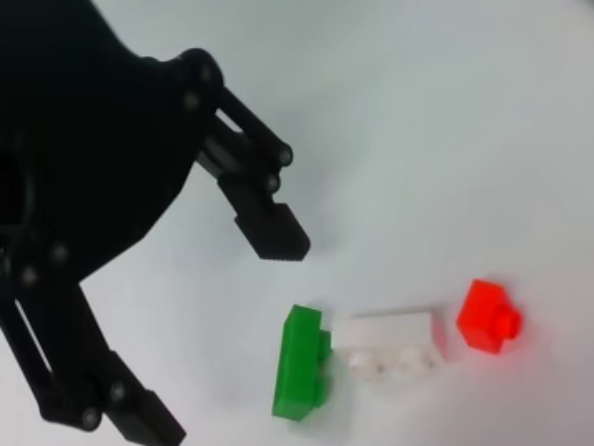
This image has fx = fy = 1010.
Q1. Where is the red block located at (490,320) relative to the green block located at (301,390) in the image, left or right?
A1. Right.

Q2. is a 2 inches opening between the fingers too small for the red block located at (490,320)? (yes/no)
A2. No.

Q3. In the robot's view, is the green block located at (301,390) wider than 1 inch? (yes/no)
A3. No.

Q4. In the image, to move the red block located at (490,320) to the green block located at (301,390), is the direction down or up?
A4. Down.

